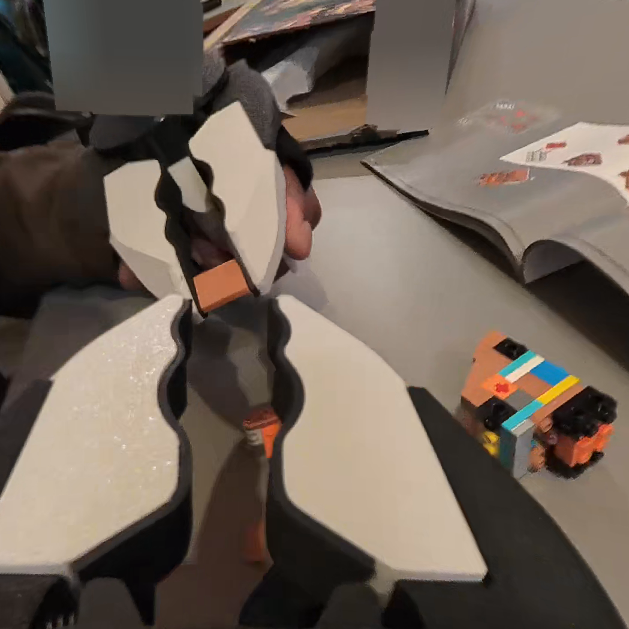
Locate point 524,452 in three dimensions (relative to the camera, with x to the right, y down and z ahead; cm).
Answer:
(7.1, 4.8, 18.5)

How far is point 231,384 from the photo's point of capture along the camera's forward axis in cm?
25.9

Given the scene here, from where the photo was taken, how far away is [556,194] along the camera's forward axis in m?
0.283

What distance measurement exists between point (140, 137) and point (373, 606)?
0.661 ft

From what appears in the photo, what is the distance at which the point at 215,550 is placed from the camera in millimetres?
193

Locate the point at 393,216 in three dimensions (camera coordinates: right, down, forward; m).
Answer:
(0.048, -0.067, 0.341)

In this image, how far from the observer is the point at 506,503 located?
78 mm

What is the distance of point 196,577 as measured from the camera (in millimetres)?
186

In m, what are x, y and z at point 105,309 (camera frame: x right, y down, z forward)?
(-0.154, -0.005, 0.328)

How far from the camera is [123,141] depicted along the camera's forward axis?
8.01 inches

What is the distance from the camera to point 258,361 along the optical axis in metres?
0.267

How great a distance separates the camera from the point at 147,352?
0.098 m

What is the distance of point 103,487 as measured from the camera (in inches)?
2.67
